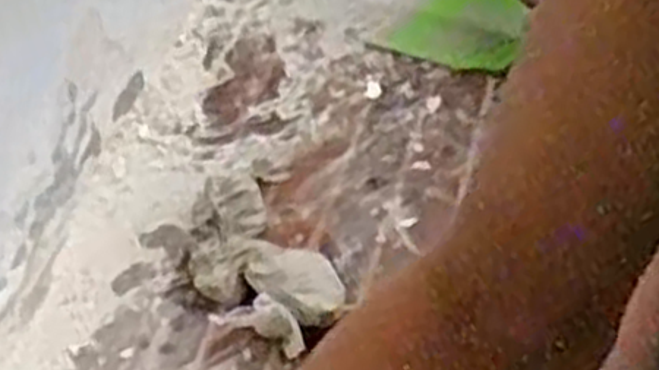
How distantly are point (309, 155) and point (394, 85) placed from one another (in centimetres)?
10.3

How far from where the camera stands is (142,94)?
2.641ft

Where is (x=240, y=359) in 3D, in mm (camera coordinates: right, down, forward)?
(-51, 100, 638)

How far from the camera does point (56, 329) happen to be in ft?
2.143

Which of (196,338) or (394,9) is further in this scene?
(394,9)

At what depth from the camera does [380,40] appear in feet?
2.875

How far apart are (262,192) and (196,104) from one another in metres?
0.117

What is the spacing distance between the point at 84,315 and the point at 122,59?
0.207 meters

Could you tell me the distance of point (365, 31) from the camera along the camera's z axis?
887 millimetres

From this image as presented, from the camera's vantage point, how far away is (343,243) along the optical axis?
0.707 m

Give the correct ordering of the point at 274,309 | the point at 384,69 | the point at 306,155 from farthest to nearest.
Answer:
the point at 384,69 → the point at 306,155 → the point at 274,309

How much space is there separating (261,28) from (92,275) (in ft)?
0.936

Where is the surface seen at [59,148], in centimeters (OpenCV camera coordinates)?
(-16.9, -2.3, 68.6)

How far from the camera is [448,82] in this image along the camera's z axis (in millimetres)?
832

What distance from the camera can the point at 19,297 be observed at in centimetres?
66.5

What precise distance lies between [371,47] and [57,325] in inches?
13.63

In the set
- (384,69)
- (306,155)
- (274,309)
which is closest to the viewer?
(274,309)

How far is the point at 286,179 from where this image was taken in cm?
75.1

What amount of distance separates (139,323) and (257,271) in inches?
3.03

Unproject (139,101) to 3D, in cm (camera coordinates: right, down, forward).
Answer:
(-13.7, -6.1, 79.7)

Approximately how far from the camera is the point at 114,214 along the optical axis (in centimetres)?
72.1

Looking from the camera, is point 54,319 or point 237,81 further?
point 237,81

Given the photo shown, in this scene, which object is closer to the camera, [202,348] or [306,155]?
[202,348]
